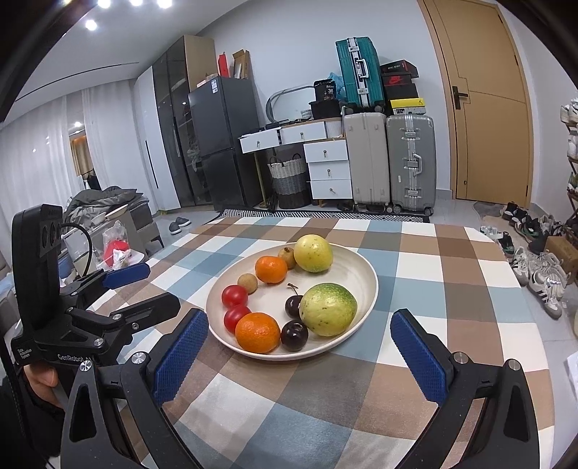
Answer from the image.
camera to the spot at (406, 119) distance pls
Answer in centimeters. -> Close to 113.9 cm.
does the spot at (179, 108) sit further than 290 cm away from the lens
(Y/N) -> N
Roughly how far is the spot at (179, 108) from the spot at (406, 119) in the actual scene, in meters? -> Around 2.282 m.
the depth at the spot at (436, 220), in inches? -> Depth: 51.6 in.
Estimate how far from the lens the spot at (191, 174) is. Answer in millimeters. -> 2266 mm, roughly.
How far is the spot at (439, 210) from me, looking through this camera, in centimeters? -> 144.5 cm.
